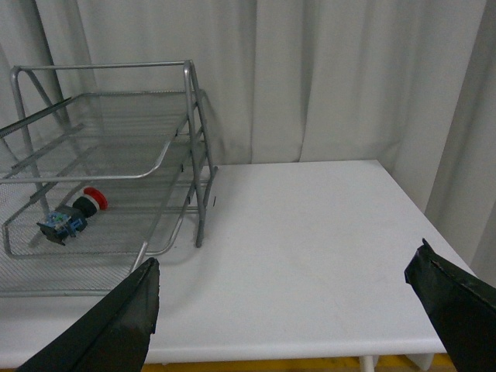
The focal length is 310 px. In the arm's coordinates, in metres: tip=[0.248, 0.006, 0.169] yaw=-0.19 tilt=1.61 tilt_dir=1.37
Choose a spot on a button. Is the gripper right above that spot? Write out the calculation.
Button: at (71, 213)
Spot straight below the gripper: below the picture
Error right in the picture ~ -0.236 m
Error up in the picture ~ 0.251 m
Picture right, in the arm's axes = (cos(yaw), sin(yaw)) = (cos(-0.19), sin(-0.19)) = (0.982, -0.189)
Picture up, in the arm's axes = (-sin(yaw), cos(yaw)) = (0.189, 0.982)
Move = error right * picture right + error up * picture up = -0.236 * (0.982, -0.189) + 0.251 * (0.189, 0.982) = (-0.184, 0.291) m
Target = tip + move = (0.248, 0.006) + (-0.184, 0.291) = (0.064, 0.297) m
Distance to move = sqrt((-0.184)**2 + 0.291**2) = 0.344 m
Lined up (within 0.02 m)? 0.344 >= 0.02, so no
